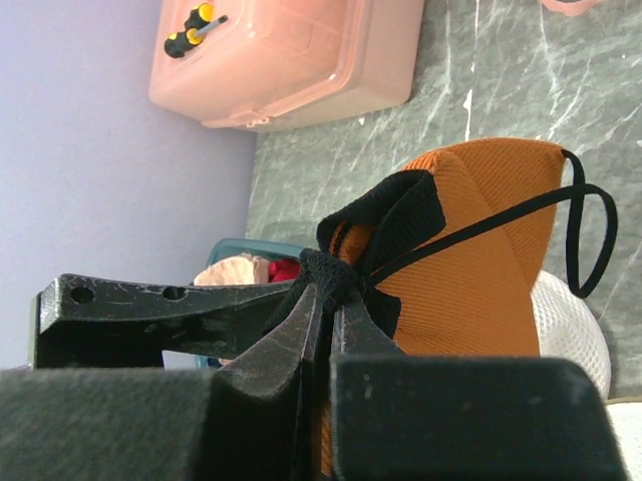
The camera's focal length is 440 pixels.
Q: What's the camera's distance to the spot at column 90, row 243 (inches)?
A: 28.6in
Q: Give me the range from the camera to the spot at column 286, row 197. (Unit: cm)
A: 73.8cm
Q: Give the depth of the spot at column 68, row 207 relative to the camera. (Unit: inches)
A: 27.9in
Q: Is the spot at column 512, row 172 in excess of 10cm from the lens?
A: yes
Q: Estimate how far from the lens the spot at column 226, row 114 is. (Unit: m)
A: 0.660m
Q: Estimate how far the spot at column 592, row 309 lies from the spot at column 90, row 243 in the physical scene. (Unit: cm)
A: 70.9cm
